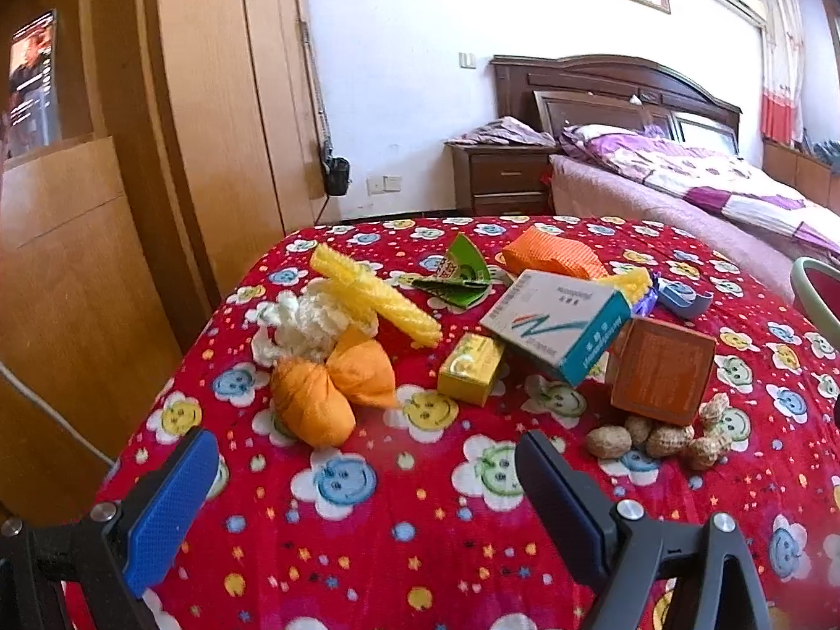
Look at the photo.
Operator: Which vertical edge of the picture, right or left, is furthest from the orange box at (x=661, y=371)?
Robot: left
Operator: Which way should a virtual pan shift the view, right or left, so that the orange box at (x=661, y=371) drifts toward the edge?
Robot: left
